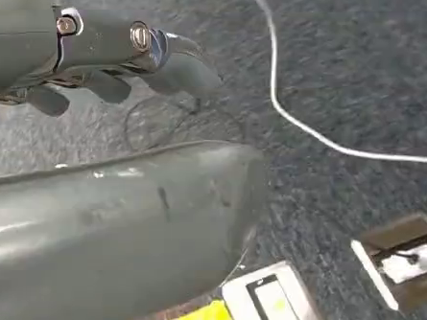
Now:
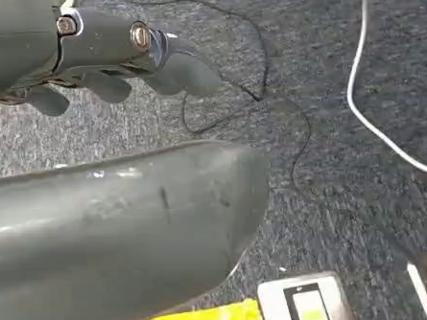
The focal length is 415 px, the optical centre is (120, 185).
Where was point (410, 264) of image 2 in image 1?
[353, 241]
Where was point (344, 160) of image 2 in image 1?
[280, 156]
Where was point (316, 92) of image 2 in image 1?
[244, 99]
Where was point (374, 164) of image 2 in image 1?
[306, 156]
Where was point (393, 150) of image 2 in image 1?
[321, 141]
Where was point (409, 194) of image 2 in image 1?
[341, 178]
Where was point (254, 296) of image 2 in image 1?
[220, 297]
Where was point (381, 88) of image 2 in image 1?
[299, 88]
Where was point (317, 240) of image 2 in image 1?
[268, 234]
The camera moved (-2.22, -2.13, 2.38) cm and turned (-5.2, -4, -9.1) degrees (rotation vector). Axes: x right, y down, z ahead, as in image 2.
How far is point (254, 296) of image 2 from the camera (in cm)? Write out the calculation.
Same point in image 1: (220, 297)
Lens distortion: small
Without the rotation = (220, 297) rotated by (5.2, 4, 9.1) degrees = (232, 276)
Disparity in x = 232 - 254 = -22 px
Pixels from centre = 232 - 120 = 112 px
Depth = (focal length × move right - pixels from centre × move ahead) / disparity = (415 × (-2.22) - 112 × 2.38) / (-22) = (-921.3 - 266.56) / (-22) = -1187.86 / (-22) = 54.0 cm
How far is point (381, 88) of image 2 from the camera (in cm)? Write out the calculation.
Same point in image 1: (299, 88)
Lens distortion: small
Without the rotation = (299, 88) rotated by (5.2, 4, 9.1) degrees = (356, 77)
Disparity in x = 356 - 381 = -25 px
Pixels from centre = 356 - 120 = 236 px
Depth = (focal length × move right - pixels from centre × move ahead) / disparity = (415 × (-2.22) - 236 × 2.38) / (-25) = (-921.3 - 561.68) / (-25) = -1482.98 / (-25) = 59.3 cm
